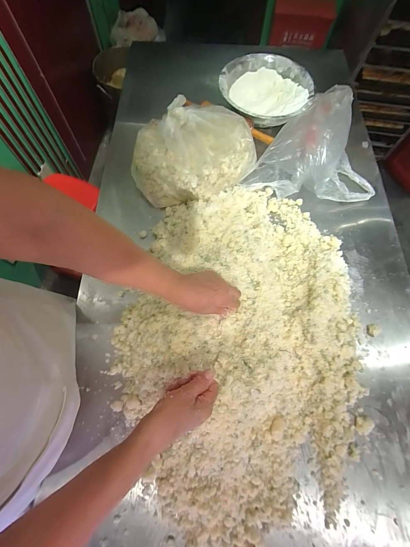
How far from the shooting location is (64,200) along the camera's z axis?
0.278 meters

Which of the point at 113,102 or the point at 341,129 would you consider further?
the point at 113,102

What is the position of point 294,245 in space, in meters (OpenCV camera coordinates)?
(0.224, -0.071, 0.632)

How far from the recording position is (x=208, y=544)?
1.387ft

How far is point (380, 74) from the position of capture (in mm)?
1279

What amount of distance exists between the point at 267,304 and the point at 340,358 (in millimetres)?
187

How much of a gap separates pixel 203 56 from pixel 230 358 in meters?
1.145

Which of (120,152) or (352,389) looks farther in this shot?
(120,152)

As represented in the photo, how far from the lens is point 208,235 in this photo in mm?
584

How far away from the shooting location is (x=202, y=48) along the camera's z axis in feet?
3.238

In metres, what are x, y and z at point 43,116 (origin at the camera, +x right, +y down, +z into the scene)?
(-0.765, -0.745, 1.202)

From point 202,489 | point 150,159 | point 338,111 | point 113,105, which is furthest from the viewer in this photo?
point 113,105

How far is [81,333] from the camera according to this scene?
549mm

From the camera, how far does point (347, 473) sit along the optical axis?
46.9 centimetres

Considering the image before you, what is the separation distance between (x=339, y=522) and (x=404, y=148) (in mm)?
1968

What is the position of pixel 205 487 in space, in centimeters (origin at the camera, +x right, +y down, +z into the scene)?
(0.1, 36.8, 43.5)

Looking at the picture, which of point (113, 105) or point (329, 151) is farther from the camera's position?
point (113, 105)

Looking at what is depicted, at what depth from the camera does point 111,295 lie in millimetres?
581

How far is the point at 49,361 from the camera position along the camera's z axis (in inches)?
13.82

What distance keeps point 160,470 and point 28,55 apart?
1591 millimetres

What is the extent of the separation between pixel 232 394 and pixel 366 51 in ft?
5.427

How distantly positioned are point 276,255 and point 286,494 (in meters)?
0.468

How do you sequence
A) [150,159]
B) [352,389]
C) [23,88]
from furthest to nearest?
1. [23,88]
2. [150,159]
3. [352,389]
